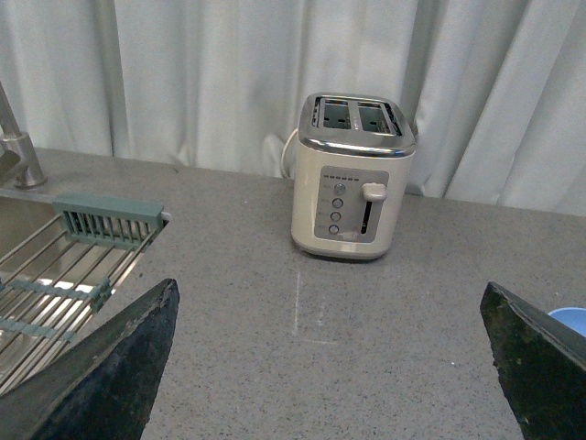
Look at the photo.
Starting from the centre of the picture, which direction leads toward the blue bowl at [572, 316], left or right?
right
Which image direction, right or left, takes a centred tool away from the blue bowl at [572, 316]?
left
